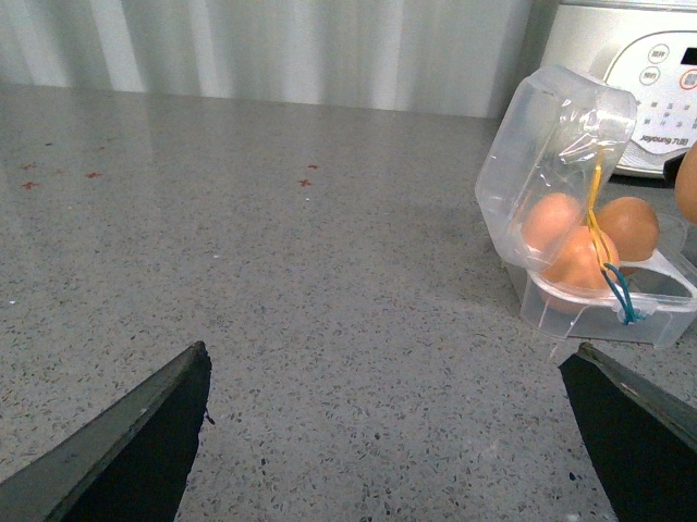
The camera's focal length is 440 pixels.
Prompt: From the tips of the fingers, how far forward along the approach axis is the egg located at (627, 220)?
Response: about 17.5 cm

Prompt: how far sideways is the egg located at (627, 220) from the tool tip
Response: right by 16.9 cm

